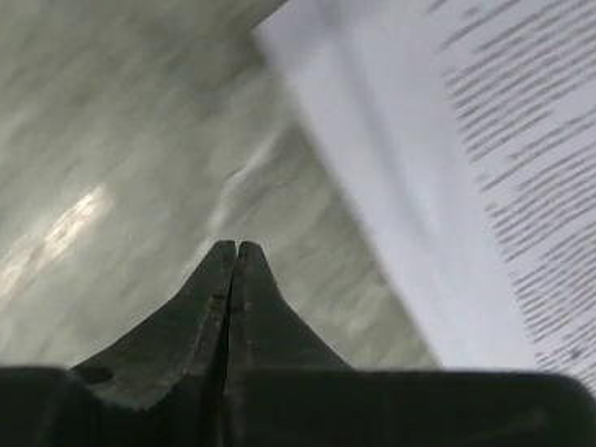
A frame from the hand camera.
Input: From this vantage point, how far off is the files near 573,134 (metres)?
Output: Close to 0.225 metres.
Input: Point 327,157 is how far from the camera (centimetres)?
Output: 20.1 centimetres or so.
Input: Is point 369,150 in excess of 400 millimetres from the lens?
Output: No
